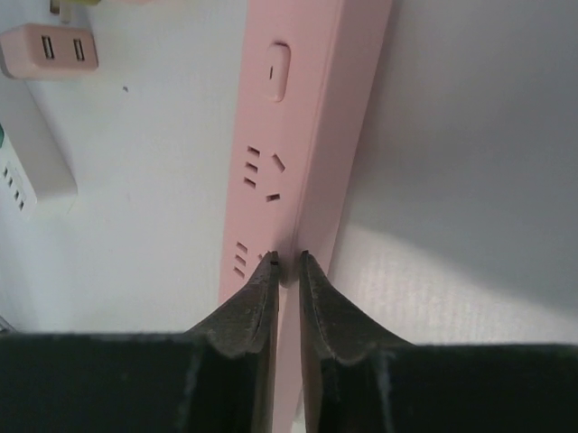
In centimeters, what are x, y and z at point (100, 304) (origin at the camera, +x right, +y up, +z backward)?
(-16.6, -7.8, -34.4)

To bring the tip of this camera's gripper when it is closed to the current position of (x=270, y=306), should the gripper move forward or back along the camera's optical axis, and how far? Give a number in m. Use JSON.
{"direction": "back", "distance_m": 0.053}

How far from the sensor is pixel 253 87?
0.14 m

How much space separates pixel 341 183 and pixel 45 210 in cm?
27.3

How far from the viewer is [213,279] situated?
9.11 inches

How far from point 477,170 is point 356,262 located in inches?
2.45

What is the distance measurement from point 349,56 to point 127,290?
260 millimetres

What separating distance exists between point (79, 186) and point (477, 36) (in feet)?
0.97

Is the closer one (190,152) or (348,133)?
(348,133)

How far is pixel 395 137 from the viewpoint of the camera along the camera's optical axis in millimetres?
142

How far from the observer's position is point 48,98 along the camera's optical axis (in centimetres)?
30.6

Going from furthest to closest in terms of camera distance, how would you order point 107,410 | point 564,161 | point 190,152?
point 190,152, point 564,161, point 107,410

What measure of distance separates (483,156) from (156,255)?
212 mm

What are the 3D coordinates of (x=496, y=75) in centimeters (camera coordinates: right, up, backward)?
(6.3, 4.3, -11.7)

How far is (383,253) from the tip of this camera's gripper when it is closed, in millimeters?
38

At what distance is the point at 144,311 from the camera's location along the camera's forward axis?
0.30 meters

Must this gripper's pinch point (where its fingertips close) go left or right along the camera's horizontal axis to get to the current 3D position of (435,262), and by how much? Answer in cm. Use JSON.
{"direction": "right", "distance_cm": 5.4}

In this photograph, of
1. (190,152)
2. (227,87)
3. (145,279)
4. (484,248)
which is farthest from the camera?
(145,279)

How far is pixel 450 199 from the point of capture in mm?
135

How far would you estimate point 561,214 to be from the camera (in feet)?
0.38

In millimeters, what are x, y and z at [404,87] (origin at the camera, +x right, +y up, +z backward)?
(40, 45, -135)

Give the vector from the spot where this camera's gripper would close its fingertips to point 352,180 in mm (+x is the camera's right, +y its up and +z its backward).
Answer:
(25, 31, -8)

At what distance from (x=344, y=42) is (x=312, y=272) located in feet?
0.23

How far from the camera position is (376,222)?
0.16m

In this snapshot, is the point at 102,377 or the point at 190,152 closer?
the point at 102,377

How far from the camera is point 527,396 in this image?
0.03 m
